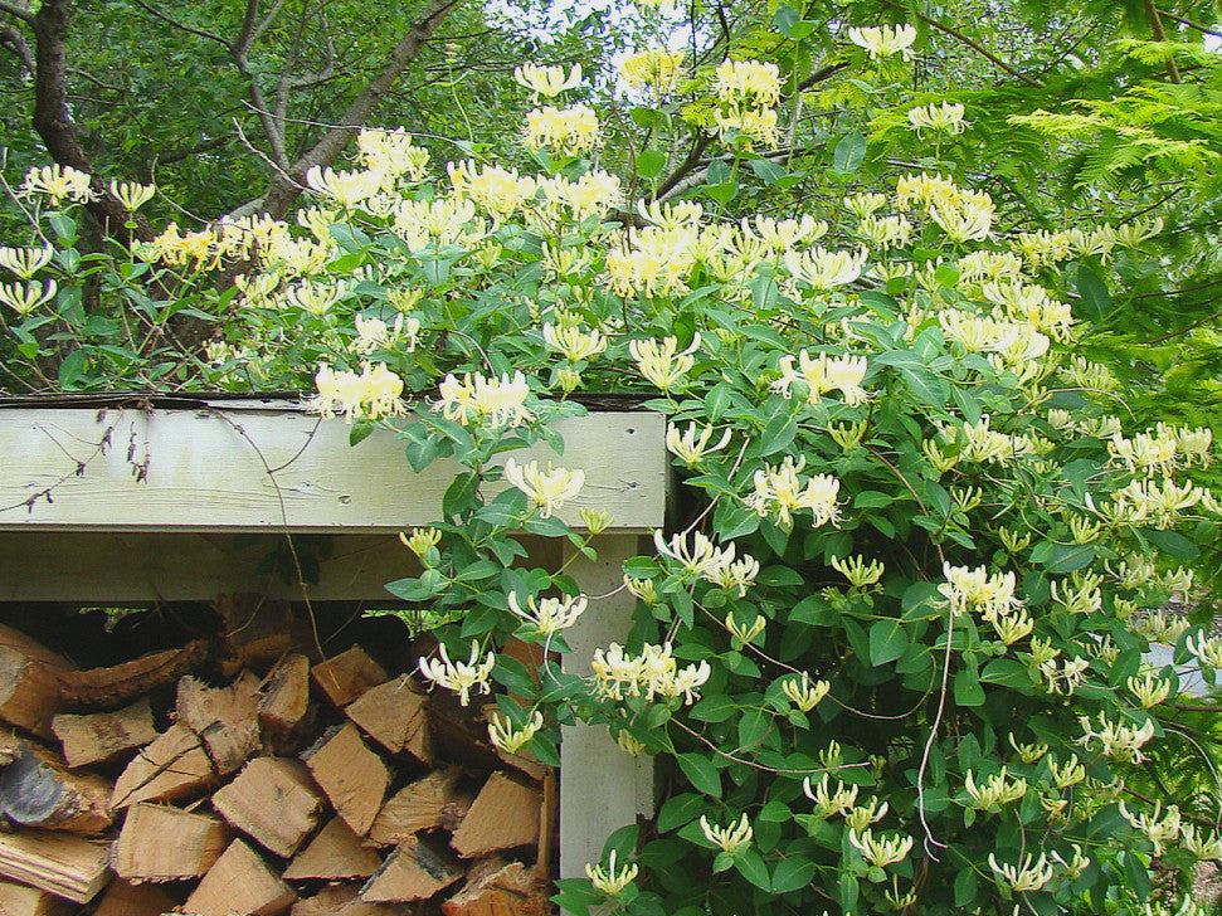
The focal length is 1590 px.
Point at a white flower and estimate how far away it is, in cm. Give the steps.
Location: (545, 485)
Endpoints: (505, 473), (578, 493)
Span in pixels = √((578 - 505)² + (493 - 473)²) = 76 px
True span ≈ 7.4 cm
Distance = focal length · true span / span in pixels = 1590 · 7.4 / 76 = 154.8 cm
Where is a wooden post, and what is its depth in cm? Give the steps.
Location: (590, 748)
Endpoints: (583, 876), (605, 534)
Span in pixels = √((605 - 583)² + (876 - 534)²) = 343 px
True span ≈ 38.3 cm
Distance = focal length · true span / span in pixels = 1590 · 38.3 / 343 = 177.5 cm
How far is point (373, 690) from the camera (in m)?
2.01
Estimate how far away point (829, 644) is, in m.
1.78
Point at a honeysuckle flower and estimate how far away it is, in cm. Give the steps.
Location: (485, 399)
Endpoints: (434, 402), (525, 400)
Span in pixels = √((525 - 434)² + (402 - 400)²) = 91 px
True span ≈ 8.9 cm
Distance = focal length · true span / span in pixels = 1590 · 8.9 / 91 = 155.5 cm
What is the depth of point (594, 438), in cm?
173.1
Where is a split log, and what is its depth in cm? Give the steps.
Location: (131, 677)
Endpoints: (63, 697), (207, 653)
Span in pixels = √((207 - 63)² + (697 - 653)²) = 151 px
True span ≈ 19.4 cm
Distance = focal length · true span / span in pixels = 1590 · 19.4 / 151 = 204.3 cm
